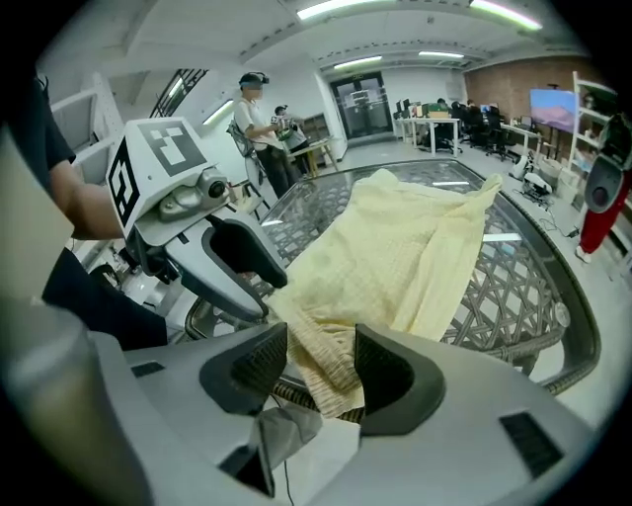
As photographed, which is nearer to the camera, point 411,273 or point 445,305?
point 445,305

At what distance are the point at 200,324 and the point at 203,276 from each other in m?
0.197

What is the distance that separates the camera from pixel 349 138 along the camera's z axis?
4608 millimetres

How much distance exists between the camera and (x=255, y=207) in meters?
1.394

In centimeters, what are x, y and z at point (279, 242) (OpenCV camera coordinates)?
(-8.1, -2.2, 32.1)

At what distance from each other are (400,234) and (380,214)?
63 millimetres

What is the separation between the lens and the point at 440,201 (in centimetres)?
19.5

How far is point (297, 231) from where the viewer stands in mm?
331

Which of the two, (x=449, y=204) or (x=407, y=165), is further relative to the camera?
(x=407, y=165)

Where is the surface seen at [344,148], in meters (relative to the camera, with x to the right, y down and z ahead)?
(0.837, -3.238, 4.079)

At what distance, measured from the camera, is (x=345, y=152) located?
412.4 centimetres

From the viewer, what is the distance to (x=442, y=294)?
4.50 inches

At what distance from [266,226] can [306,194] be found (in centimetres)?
18.2

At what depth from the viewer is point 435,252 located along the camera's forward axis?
0.464ft

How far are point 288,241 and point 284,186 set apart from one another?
142.7 cm

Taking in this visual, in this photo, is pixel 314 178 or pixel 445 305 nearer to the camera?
pixel 445 305

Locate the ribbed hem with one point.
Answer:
(331, 380)

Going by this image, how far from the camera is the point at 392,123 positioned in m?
3.891
